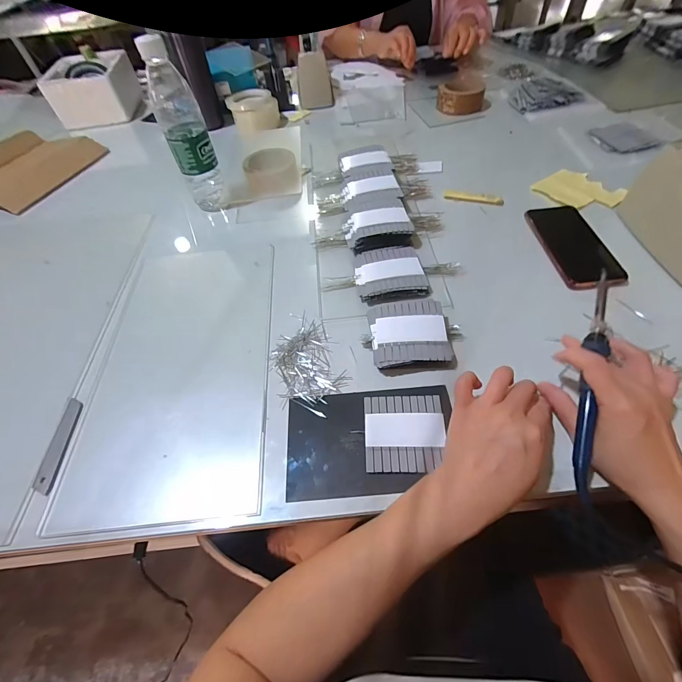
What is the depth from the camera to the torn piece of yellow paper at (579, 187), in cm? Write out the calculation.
Edges: (536, 182), (619, 204)
True size across the view ≈ 13.7 cm
Size in pixels = sqrt((619 - 536)^2 + (204 - 182)^2) = 86 px
Focal length ≈ 350 px
Depth = focal length * true size / size in pixels = 350 * 13.7 / 86 = 55.8 cm
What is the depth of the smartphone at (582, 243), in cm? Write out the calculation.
Edges: (525, 212), (627, 283)
True size across the view ≈ 17.3 cm
Size in pixels = sqrt((627 - 525)^2 + (283 - 212)^2) = 124 px
Depth = focal length * true size / size in pixels = 350 * 17.3 / 124 = 48.8 cm
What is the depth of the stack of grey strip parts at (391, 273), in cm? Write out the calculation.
Edges: (354, 280), (424, 272)
True size across the view ≈ 9.6 cm
Size in pixels = sqrt((424 - 354)^2 + (280 - 272)^2) = 70 px
Depth = focal length * true size / size in pixels = 350 * 9.6 / 70 = 48.0 cm
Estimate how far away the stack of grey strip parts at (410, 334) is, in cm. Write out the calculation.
Edges: (371, 339), (447, 329)
True size across the view ≈ 9.0 cm
Size in pixels = sqrt((447 - 371)^2 + (339 - 329)^2) = 77 px
Depth = focal length * true size / size in pixels = 350 * 9.0 / 77 = 40.9 cm
